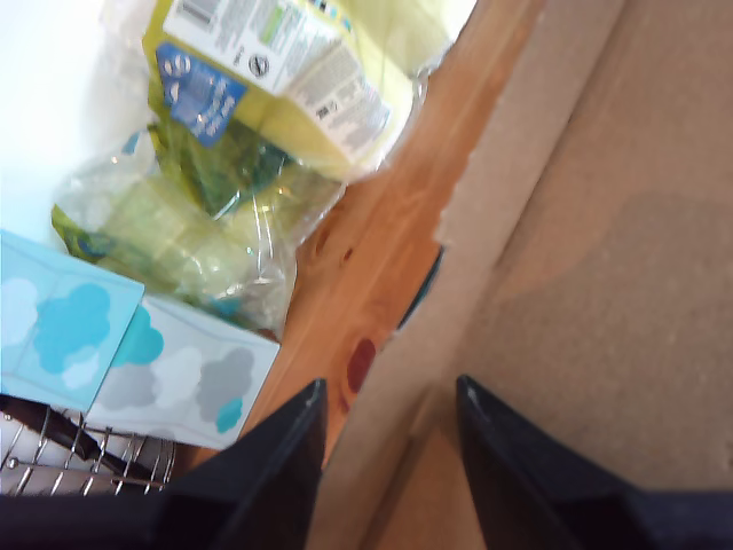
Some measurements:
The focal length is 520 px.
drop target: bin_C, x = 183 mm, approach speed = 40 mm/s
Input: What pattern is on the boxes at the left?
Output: They have a pattern of cloud shapes in blue, white and grey.
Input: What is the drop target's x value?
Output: 183 mm
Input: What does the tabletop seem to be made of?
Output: Wood
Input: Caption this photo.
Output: A gripper reaches over the edge of a brown cardboard box beside plastic-wrapped packets on a table.
Input: The point at (212, 26) or the blue-white tissue box at (127, 356): which one is farther away from the camera?
Output: the blue-white tissue box at (127, 356)
